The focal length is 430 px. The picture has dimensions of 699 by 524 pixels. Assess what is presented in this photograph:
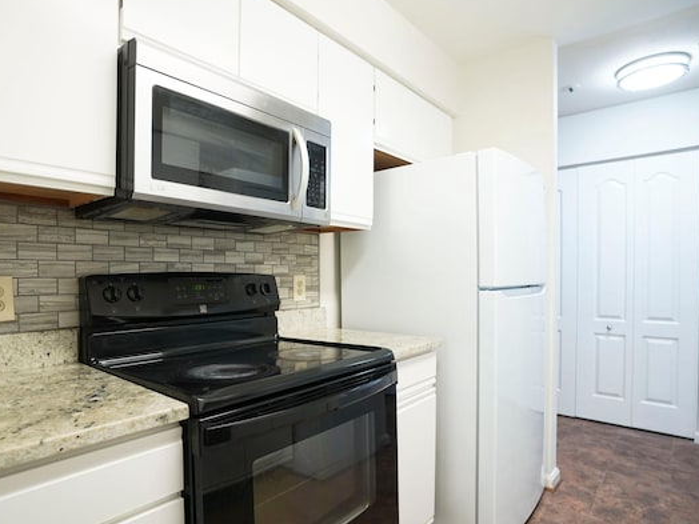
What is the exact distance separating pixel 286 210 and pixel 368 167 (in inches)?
24.1

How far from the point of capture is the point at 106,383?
39.8 inches

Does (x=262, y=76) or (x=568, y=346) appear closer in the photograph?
(x=262, y=76)

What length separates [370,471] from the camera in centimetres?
138

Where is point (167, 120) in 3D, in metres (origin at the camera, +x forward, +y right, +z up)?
(1.11, -0.48, 0.37)

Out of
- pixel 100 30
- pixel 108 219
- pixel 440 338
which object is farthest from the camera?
pixel 440 338

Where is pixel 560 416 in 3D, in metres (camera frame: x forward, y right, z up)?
(3.67, 1.75, -1.29)

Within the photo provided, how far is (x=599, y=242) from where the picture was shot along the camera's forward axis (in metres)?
3.50

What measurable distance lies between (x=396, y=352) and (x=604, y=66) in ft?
7.98

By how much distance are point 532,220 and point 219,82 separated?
5.06 feet

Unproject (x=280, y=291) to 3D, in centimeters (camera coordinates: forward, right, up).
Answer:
(192, -31, -13)

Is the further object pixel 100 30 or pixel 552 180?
pixel 552 180

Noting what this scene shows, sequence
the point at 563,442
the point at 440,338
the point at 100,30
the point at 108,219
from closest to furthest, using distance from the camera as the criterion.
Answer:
1. the point at 100,30
2. the point at 108,219
3. the point at 440,338
4. the point at 563,442

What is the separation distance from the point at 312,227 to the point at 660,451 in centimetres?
285

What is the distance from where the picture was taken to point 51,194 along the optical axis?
1111mm

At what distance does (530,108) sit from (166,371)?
7.45 feet

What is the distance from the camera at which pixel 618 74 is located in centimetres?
285

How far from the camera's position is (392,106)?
6.86ft

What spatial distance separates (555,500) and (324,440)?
1.71 m

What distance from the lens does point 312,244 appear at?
2.11 meters

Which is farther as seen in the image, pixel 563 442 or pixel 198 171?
pixel 563 442

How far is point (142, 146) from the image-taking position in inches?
41.2

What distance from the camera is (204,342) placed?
1.47m
